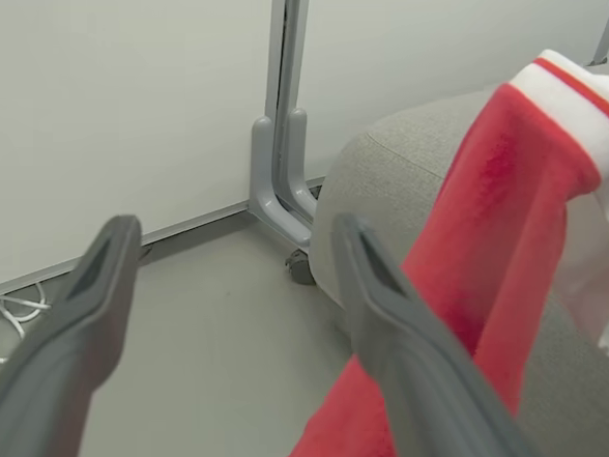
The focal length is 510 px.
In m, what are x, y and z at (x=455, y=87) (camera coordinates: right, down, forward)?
(0.343, -0.324, 1.171)

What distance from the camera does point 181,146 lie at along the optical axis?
784mm

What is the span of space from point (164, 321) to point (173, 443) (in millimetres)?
207

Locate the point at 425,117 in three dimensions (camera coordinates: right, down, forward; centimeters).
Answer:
(14.7, -13.6, 62.4)

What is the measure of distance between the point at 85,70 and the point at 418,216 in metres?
0.457

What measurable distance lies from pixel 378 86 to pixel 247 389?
2.082 ft

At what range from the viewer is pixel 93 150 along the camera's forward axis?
68.9 centimetres

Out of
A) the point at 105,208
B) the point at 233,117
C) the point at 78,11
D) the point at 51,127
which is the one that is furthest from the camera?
the point at 233,117

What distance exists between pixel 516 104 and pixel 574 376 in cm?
35.1

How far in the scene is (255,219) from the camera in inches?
40.95

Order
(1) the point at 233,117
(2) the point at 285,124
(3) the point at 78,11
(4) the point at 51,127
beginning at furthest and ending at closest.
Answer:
1. (2) the point at 285,124
2. (1) the point at 233,117
3. (4) the point at 51,127
4. (3) the point at 78,11

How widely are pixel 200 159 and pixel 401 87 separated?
476mm

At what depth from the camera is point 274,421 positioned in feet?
2.192

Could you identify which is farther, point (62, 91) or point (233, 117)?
point (233, 117)

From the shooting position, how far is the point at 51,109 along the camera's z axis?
24.43 inches

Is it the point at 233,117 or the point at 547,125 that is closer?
the point at 547,125

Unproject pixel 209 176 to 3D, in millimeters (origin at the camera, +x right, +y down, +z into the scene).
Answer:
(-162, -89, 854)

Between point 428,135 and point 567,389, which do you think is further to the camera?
point 428,135

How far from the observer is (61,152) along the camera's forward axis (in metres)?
0.659

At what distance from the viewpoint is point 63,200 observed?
0.699 m

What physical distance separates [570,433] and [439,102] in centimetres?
41.4

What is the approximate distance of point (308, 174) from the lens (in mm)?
1026

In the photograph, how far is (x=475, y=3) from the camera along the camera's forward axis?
1.060m
